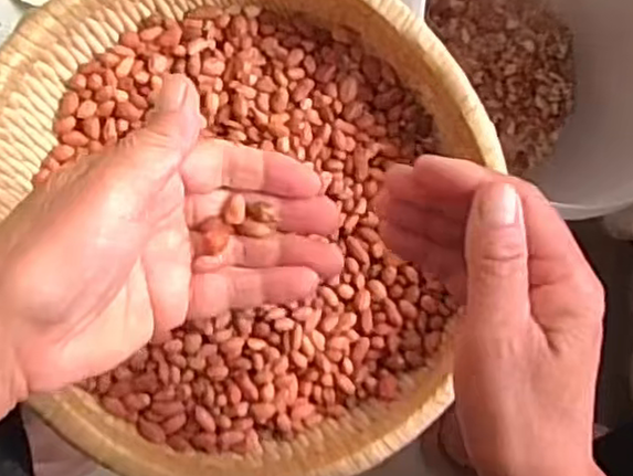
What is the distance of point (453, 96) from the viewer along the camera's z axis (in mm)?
412

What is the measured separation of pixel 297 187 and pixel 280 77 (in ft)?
0.515

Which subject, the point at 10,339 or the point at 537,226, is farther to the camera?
the point at 537,226

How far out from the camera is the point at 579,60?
70.3 centimetres

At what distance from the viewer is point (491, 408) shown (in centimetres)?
27.1

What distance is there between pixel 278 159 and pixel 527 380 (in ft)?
0.427

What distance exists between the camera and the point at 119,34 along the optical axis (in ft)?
1.406

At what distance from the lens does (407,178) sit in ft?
1.026

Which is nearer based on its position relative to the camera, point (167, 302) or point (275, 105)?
point (167, 302)

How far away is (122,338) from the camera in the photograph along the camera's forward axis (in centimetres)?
28.4

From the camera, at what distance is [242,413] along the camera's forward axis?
1.440ft

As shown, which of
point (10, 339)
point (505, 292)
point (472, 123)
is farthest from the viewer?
point (472, 123)

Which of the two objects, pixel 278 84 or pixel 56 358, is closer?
pixel 56 358

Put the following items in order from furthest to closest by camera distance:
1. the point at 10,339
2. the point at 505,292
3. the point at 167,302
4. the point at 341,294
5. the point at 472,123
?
the point at 341,294
the point at 472,123
the point at 167,302
the point at 505,292
the point at 10,339

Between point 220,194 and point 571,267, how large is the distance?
14.1 centimetres

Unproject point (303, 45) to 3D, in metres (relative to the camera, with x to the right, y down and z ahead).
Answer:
(-0.008, -0.116, 0.449)

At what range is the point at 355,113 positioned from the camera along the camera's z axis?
0.450 m

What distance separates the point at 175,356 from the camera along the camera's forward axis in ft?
1.429

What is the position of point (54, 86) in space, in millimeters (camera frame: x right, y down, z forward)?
(-149, -86, 424)

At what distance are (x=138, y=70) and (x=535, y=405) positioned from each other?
293mm

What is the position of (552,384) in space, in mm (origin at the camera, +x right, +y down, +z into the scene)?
(85, 53, 269)

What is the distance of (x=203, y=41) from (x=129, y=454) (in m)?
0.236

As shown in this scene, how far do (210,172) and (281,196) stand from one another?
31mm
